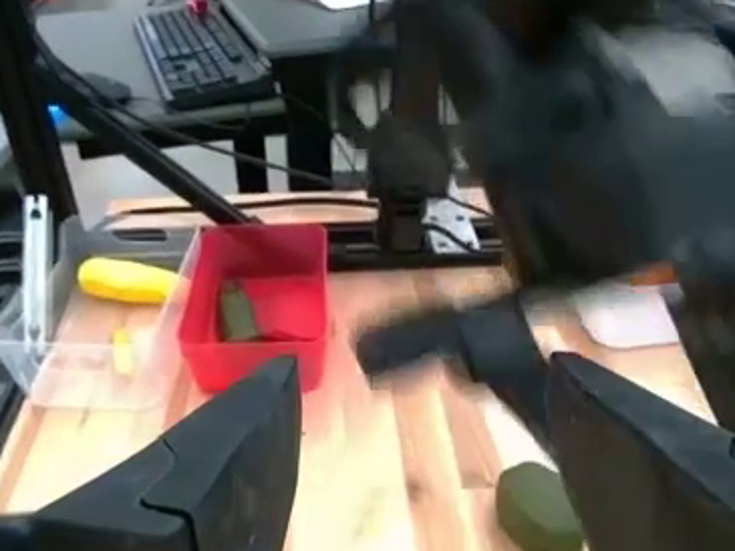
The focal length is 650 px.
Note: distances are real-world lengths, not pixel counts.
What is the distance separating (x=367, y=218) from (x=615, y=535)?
2.430 ft

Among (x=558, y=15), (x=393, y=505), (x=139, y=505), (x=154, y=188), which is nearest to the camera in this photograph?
(x=139, y=505)

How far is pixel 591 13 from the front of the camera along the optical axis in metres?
0.18

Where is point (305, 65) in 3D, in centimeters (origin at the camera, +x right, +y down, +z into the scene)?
(-9.0, -30.3, 94.0)

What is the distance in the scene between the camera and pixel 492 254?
73.6 centimetres

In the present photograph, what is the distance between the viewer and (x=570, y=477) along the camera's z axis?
97 millimetres

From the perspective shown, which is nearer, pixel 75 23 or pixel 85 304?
pixel 85 304

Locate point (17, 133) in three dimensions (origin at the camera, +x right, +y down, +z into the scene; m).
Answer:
(-0.320, -0.130, 0.595)

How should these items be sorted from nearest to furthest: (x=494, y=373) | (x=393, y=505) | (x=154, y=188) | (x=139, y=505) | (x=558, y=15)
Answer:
(x=139, y=505) < (x=558, y=15) < (x=494, y=373) < (x=393, y=505) < (x=154, y=188)

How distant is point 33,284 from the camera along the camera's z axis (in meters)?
0.62

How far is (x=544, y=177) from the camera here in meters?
0.21

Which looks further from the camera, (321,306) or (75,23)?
(75,23)

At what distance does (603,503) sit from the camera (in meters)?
0.09

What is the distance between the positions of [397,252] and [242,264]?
0.562 feet

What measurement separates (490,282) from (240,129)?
454 millimetres

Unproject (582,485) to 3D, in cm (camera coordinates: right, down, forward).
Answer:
(3.1, 3.0, 9.3)

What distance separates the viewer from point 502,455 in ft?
1.74

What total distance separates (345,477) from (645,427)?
458 mm

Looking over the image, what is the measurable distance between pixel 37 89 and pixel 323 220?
0.35 m

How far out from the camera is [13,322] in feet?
2.00

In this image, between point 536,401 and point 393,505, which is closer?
point 536,401

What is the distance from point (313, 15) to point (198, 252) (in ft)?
1.88

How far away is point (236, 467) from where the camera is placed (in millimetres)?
71
